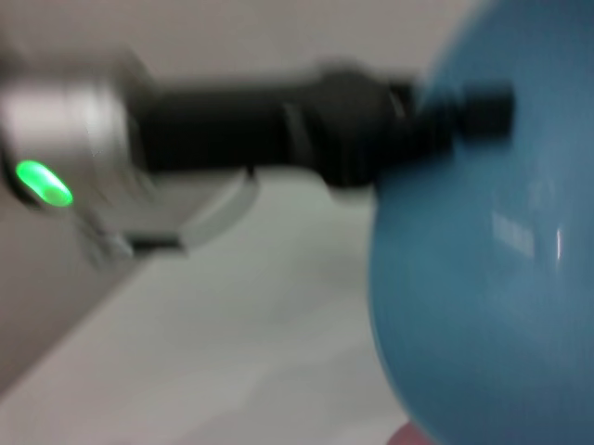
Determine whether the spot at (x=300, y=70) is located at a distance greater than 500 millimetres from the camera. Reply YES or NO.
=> YES
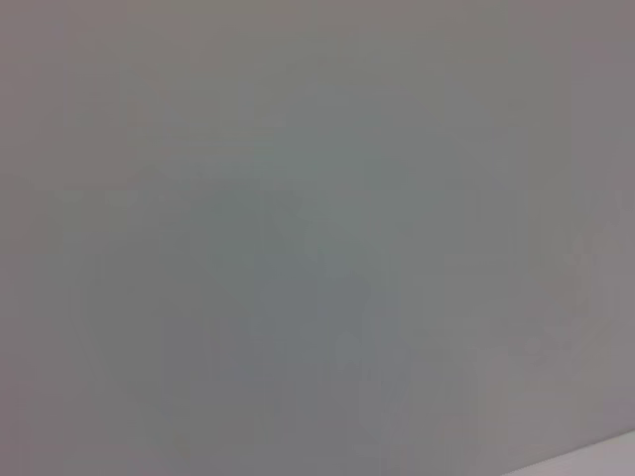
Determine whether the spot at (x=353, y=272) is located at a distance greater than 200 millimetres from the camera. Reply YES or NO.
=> YES
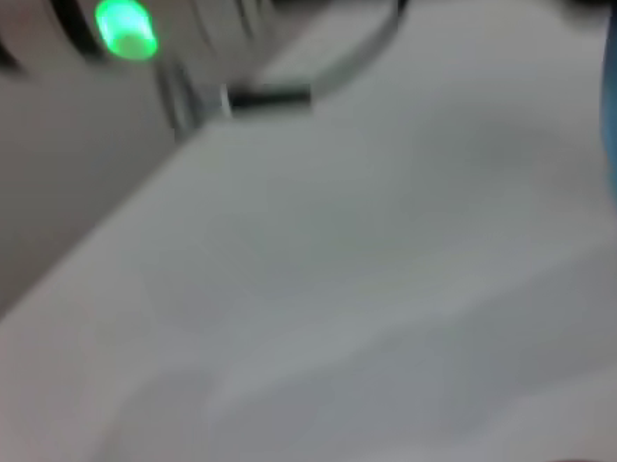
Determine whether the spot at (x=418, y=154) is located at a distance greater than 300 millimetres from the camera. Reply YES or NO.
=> YES
